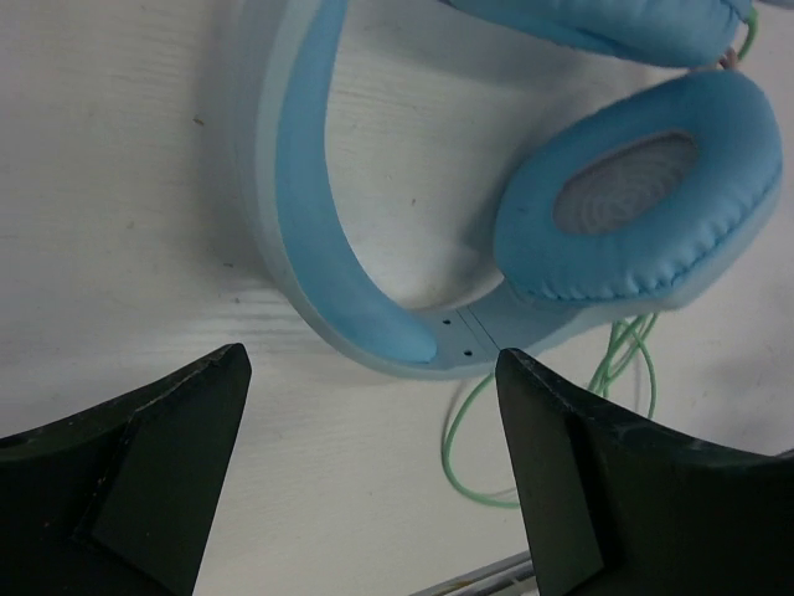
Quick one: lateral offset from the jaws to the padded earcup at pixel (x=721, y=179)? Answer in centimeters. 12.3 centimeters right
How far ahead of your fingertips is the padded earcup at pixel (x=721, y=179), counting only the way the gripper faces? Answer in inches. ~2.4 inches
